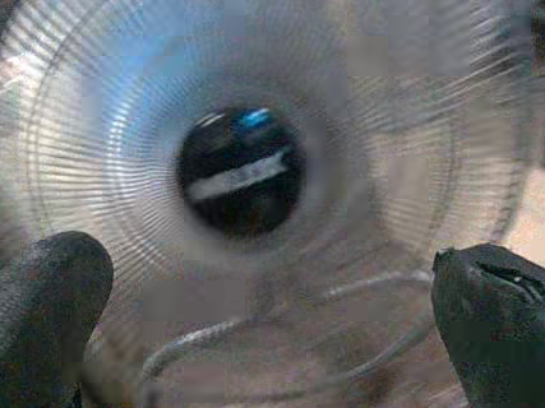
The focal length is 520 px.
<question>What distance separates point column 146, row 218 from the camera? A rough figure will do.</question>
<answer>about 361mm</answer>
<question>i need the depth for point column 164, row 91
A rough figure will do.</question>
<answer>about 340mm</answer>
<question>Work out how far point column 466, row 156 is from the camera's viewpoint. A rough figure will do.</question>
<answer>about 389mm</answer>
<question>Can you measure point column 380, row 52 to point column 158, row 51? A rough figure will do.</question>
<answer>about 147mm</answer>
